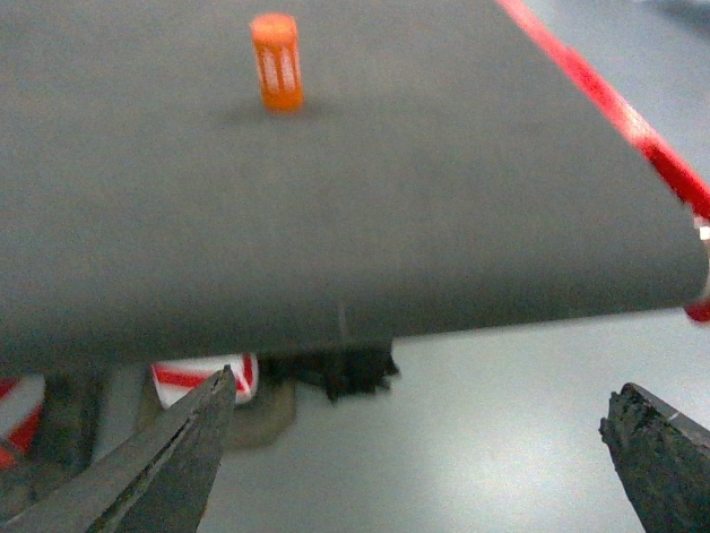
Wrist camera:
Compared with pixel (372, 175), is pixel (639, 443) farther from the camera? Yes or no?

no

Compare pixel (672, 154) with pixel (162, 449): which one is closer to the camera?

pixel (162, 449)

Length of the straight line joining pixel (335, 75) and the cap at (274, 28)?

133 mm

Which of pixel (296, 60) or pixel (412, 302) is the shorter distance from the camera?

pixel (412, 302)

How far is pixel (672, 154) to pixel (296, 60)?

383 mm

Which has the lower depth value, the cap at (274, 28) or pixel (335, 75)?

the cap at (274, 28)

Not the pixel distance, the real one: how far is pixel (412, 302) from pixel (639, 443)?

266 mm

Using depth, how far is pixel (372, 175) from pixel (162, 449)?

373 mm

